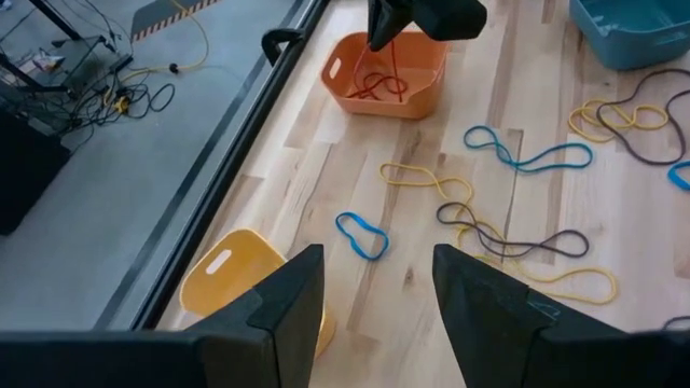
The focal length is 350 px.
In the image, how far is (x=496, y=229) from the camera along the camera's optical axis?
0.353 metres

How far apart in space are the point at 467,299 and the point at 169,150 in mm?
2179

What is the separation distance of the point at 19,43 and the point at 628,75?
4528 mm

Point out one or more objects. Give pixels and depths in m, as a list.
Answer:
- yellow basket (232, 280): 0.402 m

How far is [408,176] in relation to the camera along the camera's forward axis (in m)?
0.414

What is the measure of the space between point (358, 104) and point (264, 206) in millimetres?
181

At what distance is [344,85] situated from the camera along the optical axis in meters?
0.502

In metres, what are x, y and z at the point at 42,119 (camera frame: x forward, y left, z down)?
(2.337, 2.067, -0.529)

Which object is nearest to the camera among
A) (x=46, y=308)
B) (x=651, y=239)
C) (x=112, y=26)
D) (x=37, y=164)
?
(x=651, y=239)

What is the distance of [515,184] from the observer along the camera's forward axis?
36.9 centimetres

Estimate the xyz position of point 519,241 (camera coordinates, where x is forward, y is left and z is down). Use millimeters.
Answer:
(340, -167, 44)

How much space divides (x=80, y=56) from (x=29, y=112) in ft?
2.202

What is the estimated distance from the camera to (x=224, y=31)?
96.33 inches

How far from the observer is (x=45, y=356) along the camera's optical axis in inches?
1.40

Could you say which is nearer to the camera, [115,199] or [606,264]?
[606,264]

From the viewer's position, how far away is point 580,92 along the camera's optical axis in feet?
1.309

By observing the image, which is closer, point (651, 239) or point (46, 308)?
point (651, 239)

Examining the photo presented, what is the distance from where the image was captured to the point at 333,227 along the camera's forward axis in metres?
0.410
